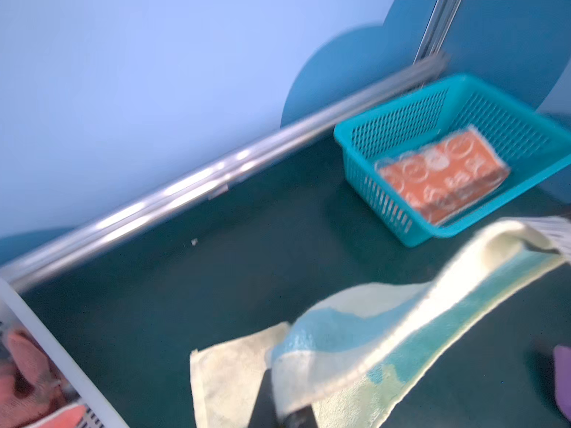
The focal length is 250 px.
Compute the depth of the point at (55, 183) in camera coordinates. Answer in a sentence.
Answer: From the viewpoint of this photo, the point at (55, 183) is 33.3cm away.
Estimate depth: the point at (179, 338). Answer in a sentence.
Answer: The camera is separated from the point at (179, 338) by 34.8cm.
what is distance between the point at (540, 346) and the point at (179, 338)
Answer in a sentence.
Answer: The distance separating the point at (540, 346) and the point at (179, 338) is roughly 52.7cm.
